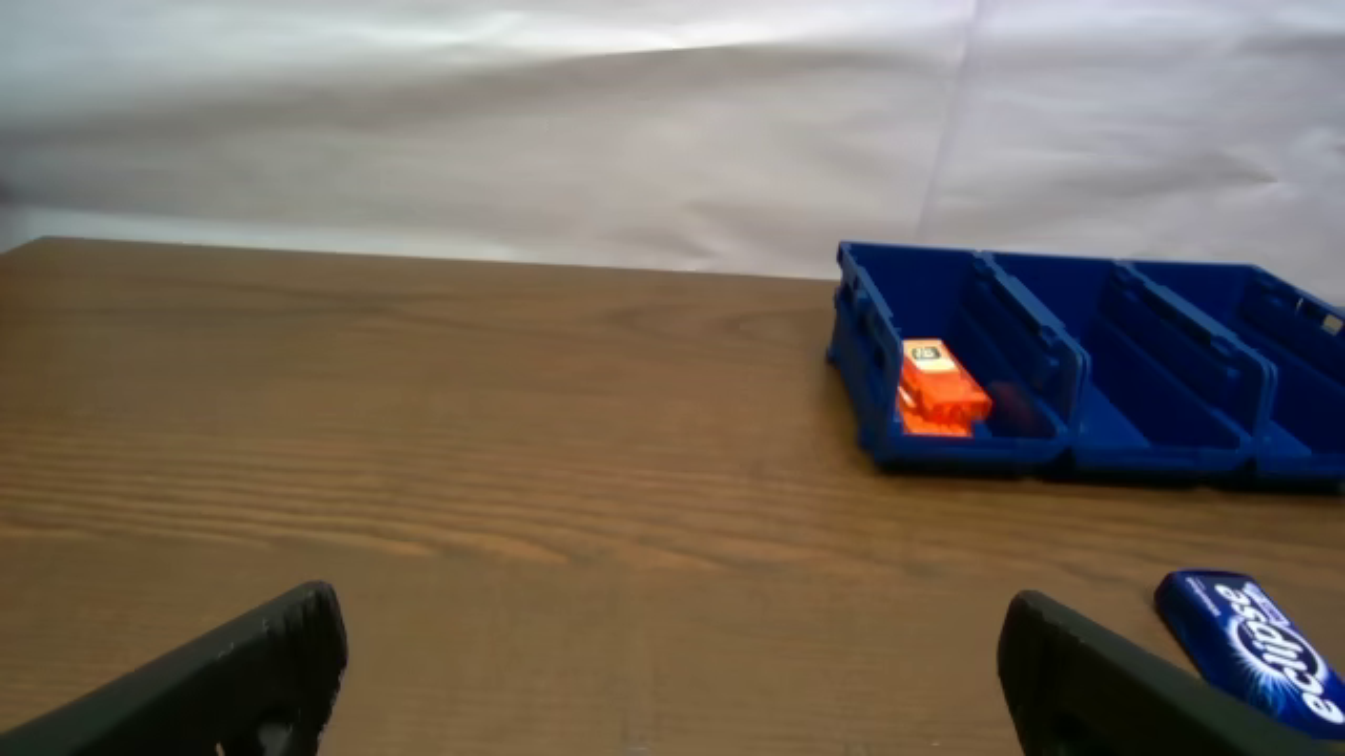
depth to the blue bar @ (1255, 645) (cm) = 27.0
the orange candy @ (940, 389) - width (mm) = 46
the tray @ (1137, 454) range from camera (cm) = 36.8
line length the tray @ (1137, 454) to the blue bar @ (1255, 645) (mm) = 120
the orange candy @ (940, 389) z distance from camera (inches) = 15.2
